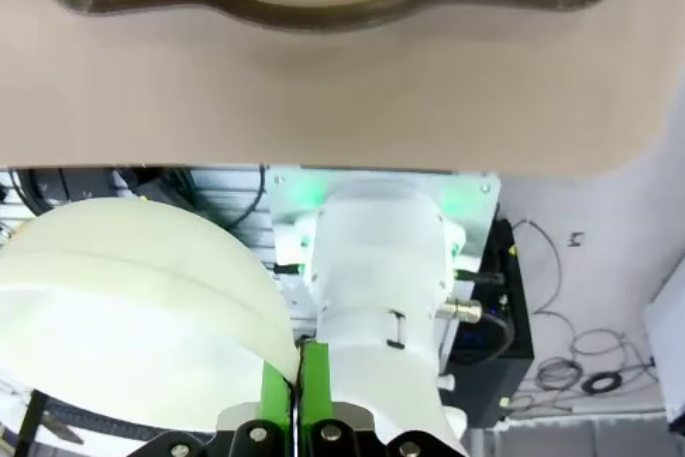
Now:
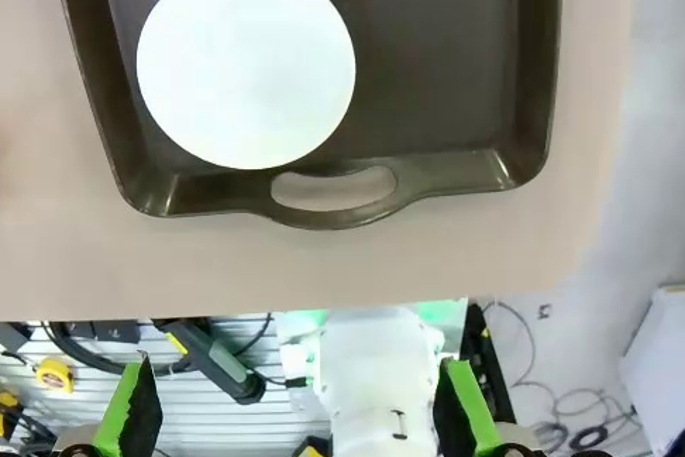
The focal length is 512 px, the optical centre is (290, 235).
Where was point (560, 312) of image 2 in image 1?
[592, 243]
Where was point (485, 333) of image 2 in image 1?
[512, 251]
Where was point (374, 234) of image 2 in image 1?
[378, 61]
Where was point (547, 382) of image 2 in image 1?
[569, 316]
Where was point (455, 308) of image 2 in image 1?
[482, 199]
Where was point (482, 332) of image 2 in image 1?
[509, 249]
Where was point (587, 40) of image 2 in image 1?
out of view
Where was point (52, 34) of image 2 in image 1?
out of view
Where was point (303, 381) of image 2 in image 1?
[295, 268]
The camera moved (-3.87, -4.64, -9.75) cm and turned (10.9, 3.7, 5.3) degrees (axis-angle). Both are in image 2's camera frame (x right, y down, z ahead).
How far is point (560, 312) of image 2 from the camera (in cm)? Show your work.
In image 1: (592, 243)
Lens distortion: too large to triangulate
Depth ≈ 163.9 cm
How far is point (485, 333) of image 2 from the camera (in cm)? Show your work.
In image 1: (512, 251)
Lens distortion: too large to triangulate
Depth ≈ 151.3 cm
